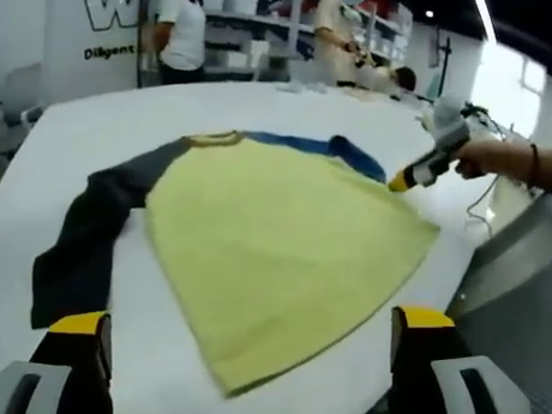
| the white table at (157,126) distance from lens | 0.537 m |
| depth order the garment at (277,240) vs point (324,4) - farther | Point (324,4) |
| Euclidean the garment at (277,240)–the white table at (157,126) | 0.439 m |
